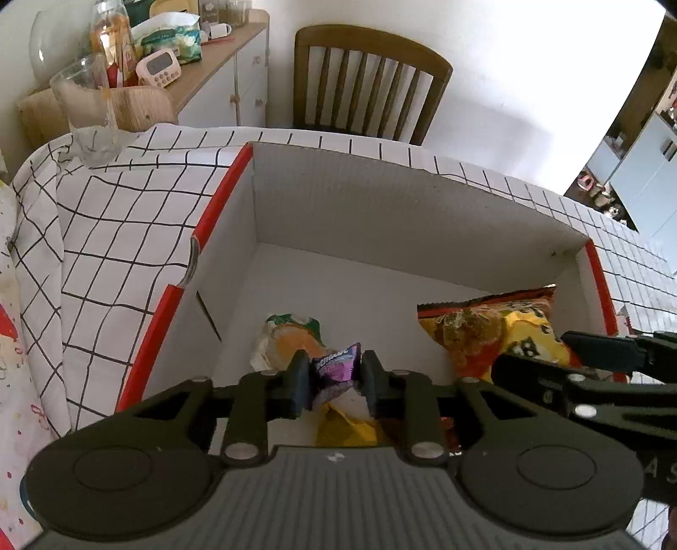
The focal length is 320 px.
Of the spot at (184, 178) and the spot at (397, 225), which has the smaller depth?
The spot at (397, 225).
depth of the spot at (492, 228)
21.3 centimetres.
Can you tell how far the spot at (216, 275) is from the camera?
17.9 centimetres.
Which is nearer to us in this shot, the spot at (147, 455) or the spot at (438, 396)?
The spot at (147, 455).
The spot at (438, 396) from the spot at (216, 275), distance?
14.2 centimetres.
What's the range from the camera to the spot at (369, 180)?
20.3 centimetres.
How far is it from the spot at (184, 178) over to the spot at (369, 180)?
21.5 centimetres.
